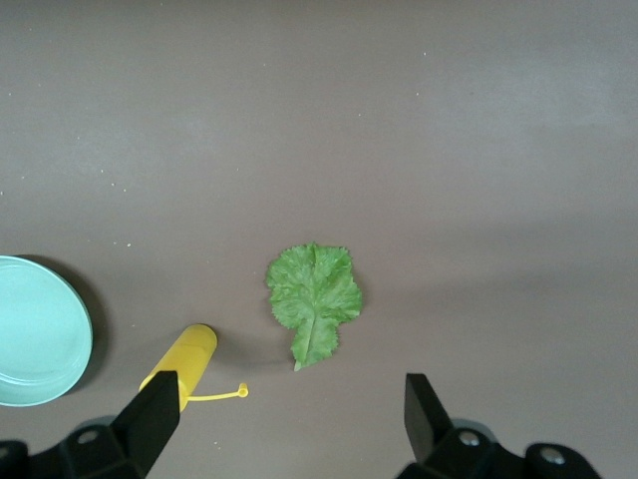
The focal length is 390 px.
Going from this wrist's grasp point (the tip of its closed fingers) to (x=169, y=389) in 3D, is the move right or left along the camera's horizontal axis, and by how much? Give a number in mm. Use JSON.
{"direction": "left", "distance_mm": 45}

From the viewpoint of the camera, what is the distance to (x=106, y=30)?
1.453 feet

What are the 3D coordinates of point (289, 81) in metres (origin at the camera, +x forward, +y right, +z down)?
(0.455, -0.038, -0.189)

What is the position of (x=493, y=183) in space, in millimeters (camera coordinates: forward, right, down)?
(479, 215, -72)

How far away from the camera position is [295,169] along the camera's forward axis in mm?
472

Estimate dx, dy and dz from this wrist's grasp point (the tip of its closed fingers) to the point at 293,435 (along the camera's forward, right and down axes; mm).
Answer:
(371, -28, 211)

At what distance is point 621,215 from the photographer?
488mm

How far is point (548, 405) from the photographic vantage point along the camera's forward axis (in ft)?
1.74

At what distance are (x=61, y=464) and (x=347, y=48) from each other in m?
0.46

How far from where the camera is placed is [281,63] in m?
0.45

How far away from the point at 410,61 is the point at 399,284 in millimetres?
273

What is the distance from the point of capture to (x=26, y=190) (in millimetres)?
472

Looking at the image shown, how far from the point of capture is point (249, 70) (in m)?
0.45

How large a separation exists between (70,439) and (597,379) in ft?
2.07

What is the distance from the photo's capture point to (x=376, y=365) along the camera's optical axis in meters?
0.52

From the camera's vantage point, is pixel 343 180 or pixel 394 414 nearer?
pixel 343 180

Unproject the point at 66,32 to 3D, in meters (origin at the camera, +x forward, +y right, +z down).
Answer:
(0.443, -0.296, -0.242)

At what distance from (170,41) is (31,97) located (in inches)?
7.10

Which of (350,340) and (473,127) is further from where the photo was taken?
(350,340)

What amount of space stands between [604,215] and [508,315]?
175 millimetres

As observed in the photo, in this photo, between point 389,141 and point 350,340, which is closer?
point 389,141

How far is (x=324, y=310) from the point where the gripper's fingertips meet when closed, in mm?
333

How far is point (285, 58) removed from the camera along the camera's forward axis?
45.1 cm

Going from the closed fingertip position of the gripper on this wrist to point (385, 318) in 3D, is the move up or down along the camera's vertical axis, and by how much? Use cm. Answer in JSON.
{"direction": "down", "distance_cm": 4.2}

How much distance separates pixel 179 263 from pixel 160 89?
212 mm
